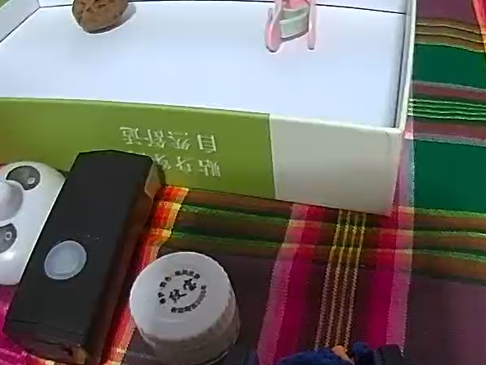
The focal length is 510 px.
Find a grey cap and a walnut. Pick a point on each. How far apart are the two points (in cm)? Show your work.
Grey cap: pixel (186, 312), depth ≈ 12.0 cm
Walnut: pixel (102, 6), depth ≈ 23.1 cm
Offset in the image plane ≈ 16.0 cm
Depth offset = 23.1 - 12.0 = 11.1 cm
Distance = sqrt(offset in the image plane^2 + depth offset^2) = sqrt(16.0^2 + 11.1^2) = 19.5 cm
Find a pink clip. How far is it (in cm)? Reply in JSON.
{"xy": [290, 16], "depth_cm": 22.1}
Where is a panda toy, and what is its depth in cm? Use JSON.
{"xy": [14, 221], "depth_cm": 14.0}
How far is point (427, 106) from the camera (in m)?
0.198
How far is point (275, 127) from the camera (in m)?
0.139
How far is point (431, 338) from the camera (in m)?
0.134
